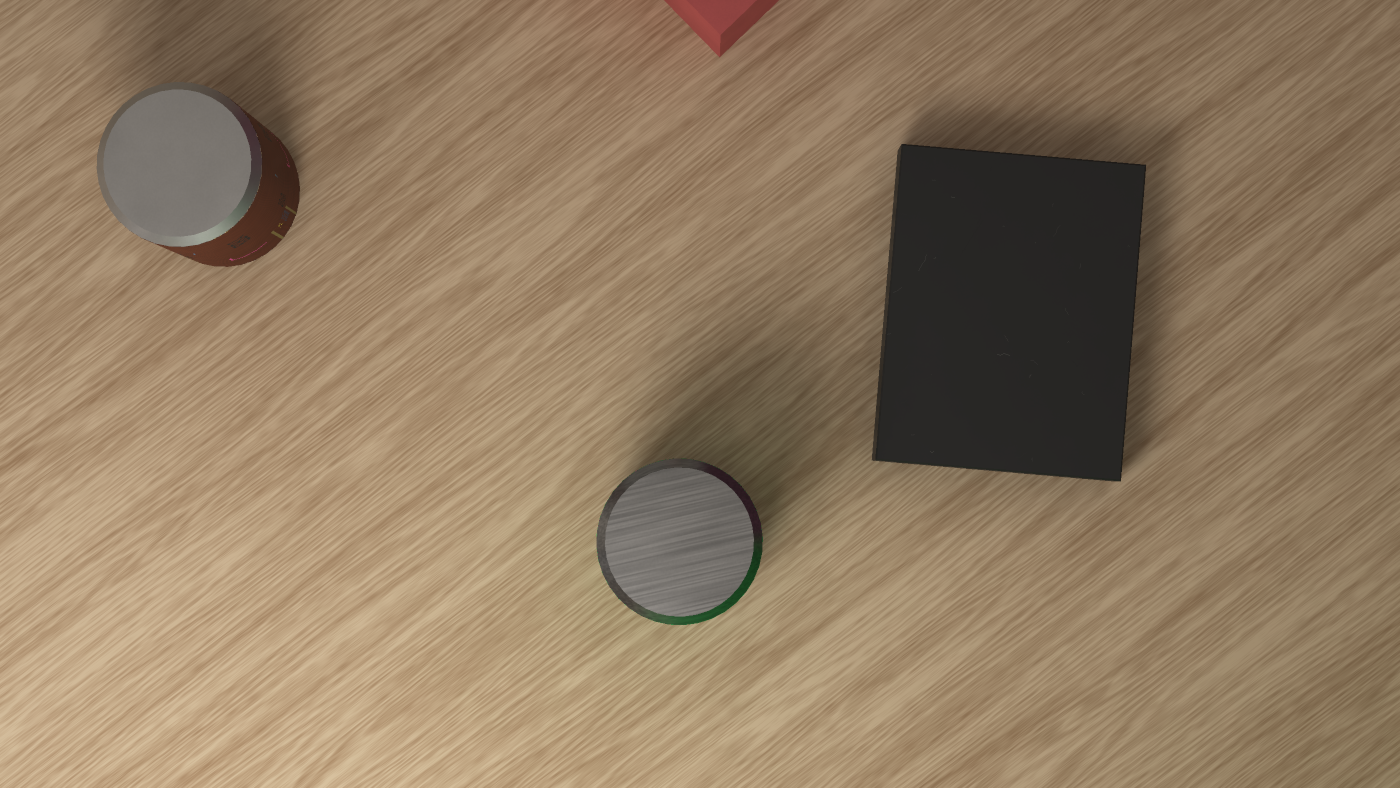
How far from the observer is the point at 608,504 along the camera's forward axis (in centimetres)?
107.4

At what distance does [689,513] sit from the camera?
107.1cm

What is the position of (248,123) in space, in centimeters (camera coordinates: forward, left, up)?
(108.1, 20.2, 12.1)

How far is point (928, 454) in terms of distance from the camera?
45.50 inches

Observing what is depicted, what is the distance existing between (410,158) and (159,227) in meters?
0.154

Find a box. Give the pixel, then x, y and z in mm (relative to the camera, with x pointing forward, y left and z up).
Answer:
(1009, 312), at (1158, -148, 39)

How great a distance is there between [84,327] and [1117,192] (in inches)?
19.94

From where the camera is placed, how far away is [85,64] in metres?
1.190

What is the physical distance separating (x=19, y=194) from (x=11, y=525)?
0.162 metres

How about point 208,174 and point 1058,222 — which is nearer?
point 208,174

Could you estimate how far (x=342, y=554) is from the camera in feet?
3.874

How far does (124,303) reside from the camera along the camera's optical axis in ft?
3.889

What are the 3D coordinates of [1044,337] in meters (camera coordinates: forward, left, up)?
(1.158, -0.165, 0.027)

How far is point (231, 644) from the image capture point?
3.869 feet

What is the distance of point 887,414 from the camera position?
1156 mm

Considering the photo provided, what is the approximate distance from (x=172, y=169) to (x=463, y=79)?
0.564 ft

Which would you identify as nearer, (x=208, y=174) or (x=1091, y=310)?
(x=208, y=174)
